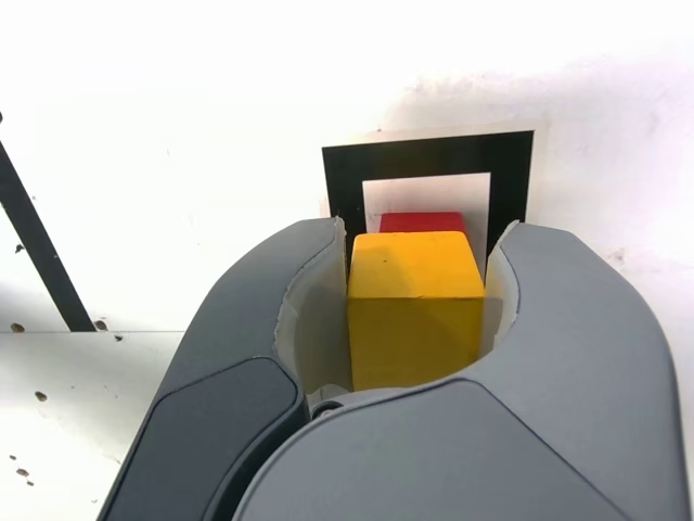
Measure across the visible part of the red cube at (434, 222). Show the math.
True size: about 4.0 cm
Opposite edges: (381, 222), (464, 222)
Size in the image = 464 - 381 = 83 px
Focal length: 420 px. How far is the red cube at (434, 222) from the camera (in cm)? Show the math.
Depth = focal length * true size / size in the image = 420 * 4.0 / 83 = 20.2 cm
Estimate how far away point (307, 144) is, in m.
0.204
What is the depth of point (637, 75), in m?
0.174
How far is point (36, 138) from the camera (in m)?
0.218
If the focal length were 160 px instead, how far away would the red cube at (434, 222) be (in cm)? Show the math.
Depth = focal length * true size / size in the image = 160 * 4.0 / 83 = 7.7 cm
